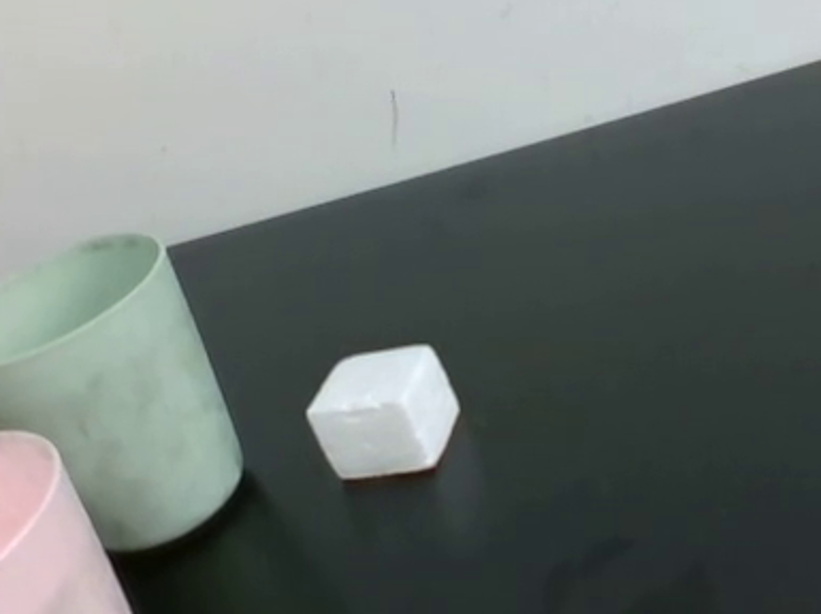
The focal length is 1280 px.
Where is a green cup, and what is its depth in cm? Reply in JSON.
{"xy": [107, 384], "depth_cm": 38.3}
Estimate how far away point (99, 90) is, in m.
0.64
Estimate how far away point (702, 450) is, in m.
0.35
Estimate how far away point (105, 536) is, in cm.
41.4
